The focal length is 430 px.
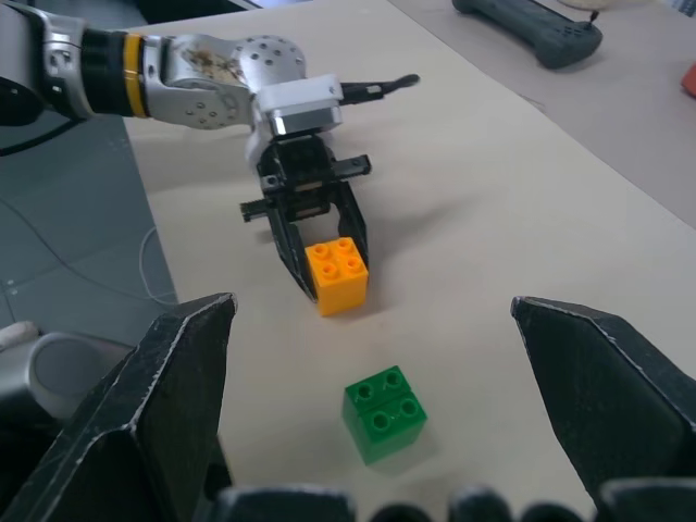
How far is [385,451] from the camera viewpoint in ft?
0.72

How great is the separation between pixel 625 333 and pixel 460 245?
0.25m

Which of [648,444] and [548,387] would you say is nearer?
[648,444]

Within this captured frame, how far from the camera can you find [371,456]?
0.21 m

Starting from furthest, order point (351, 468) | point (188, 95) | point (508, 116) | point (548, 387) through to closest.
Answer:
point (508, 116)
point (188, 95)
point (351, 468)
point (548, 387)

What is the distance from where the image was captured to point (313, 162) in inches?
10.88

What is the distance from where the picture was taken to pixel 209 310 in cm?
8.4

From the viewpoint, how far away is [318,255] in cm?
25.7

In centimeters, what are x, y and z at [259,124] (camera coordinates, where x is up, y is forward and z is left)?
(8.7, 27.4, 5.3)

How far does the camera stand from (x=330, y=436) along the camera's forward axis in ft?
0.75

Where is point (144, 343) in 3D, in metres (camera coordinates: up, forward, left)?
(-0.014, 0.070, 0.033)

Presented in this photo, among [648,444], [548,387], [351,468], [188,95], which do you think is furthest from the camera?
[188,95]

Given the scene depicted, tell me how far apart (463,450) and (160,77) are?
0.31 m

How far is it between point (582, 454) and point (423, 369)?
0.18m

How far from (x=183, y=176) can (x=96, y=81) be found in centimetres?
9.4

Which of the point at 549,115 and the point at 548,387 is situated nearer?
the point at 548,387

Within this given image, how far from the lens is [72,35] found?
28.4 cm

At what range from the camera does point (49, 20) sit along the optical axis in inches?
11.15

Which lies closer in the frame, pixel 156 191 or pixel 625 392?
pixel 625 392

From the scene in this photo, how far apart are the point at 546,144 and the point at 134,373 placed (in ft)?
1.41

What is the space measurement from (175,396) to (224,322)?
0.03m

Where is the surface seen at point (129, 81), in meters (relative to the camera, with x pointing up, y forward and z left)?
(0.124, 0.296, 0.148)

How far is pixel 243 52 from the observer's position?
305mm
